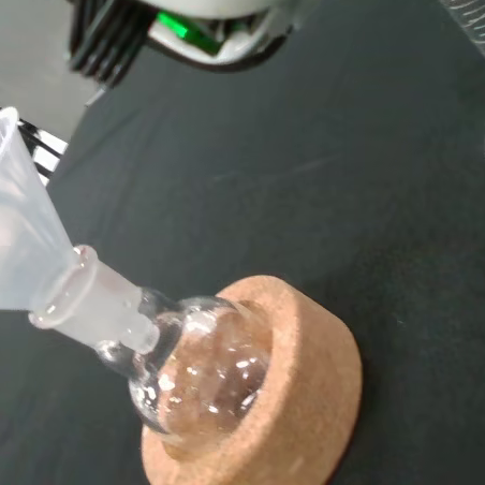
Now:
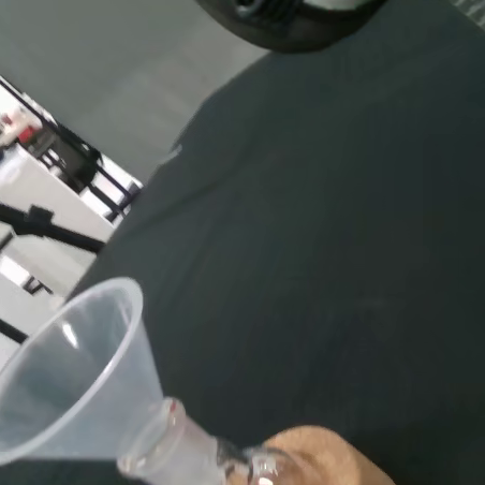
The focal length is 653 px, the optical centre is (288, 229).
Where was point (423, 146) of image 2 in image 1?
[345, 12]
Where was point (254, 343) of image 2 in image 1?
[194, 237]
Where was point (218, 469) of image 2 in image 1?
[147, 319]
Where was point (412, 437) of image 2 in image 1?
[355, 274]
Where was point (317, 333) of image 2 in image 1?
[254, 210]
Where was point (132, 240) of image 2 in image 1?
[67, 180]
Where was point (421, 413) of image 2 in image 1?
[361, 251]
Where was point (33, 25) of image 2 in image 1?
out of view
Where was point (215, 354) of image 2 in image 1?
[156, 258]
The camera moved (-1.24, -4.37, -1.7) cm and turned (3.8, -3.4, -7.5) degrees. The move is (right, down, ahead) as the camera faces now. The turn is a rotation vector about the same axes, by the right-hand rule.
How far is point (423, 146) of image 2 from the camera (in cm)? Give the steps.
Same point in image 1: (345, 12)
Lens distortion: small
Without the rotation = (345, 12) rotated by (-3.8, 3.4, 7.5) degrees = (408, 69)
Disparity in y = 69 − 146 = -77 px
Pixels from centre = 69 − 229 = -160 px
Depth = (focal length × move down − pixels from centre × move ahead) / disparity = (653 × (-4.37) − (-160) × (-1.7)) / (-77) = (-2853.61 − 272) / (-77) = -3125.61 / (-77) = 40.6 cm
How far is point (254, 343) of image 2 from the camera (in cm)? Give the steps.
Same point in image 1: (194, 237)
Lens distortion: small
Without the rotation = (194, 237) rotated by (-3.8, 3.4, 7.5) degrees = (230, 270)
Disparity in y = 270 − 343 = -73 px
Pixels from centre = 270 − 229 = 41 px
Depth = (focal length × move down − pixels from centre × move ahead) / disparity = (653 × (-4.37) − 41 × (-1.7)) / (-73) = (-2853.61 − (-69.7)) / (-73) = -2783.91 / (-73) = 38.1 cm
